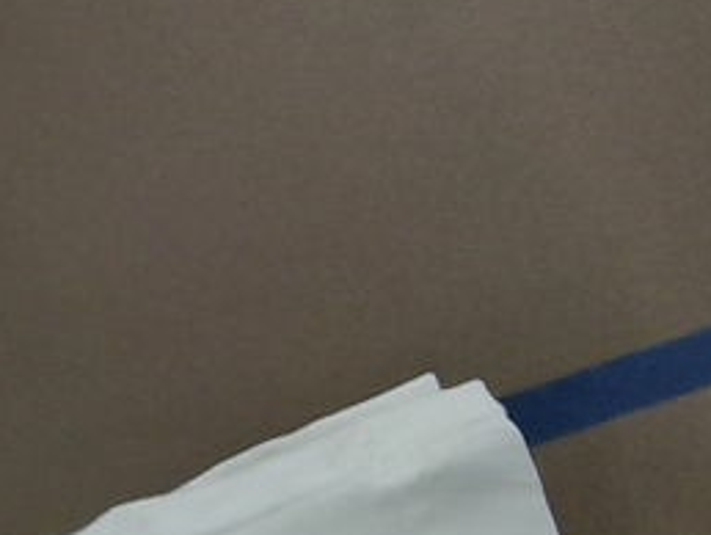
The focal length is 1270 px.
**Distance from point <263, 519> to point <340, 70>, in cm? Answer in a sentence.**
It comes to 8.6cm.

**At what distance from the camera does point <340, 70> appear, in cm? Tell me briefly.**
Estimated at 24.5cm.

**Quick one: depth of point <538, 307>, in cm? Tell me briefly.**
Looks like 23.5cm.

